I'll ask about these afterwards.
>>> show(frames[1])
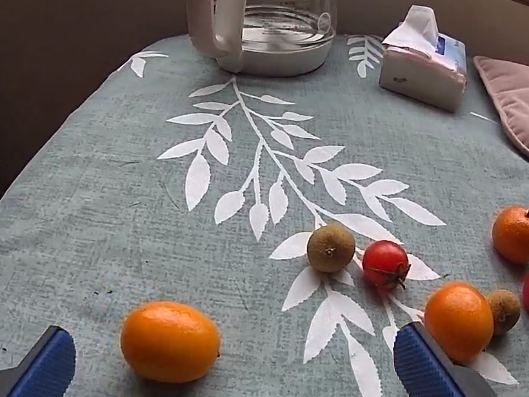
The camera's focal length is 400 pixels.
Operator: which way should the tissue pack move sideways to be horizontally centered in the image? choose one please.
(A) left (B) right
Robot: A
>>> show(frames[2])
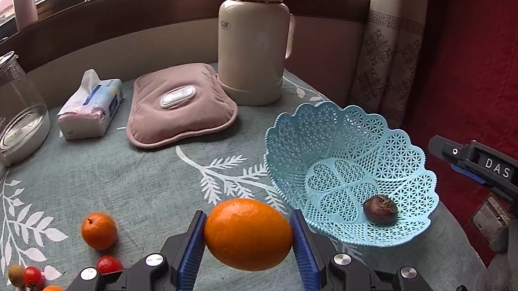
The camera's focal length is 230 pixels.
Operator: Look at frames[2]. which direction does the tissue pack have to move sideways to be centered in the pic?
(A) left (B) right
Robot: B
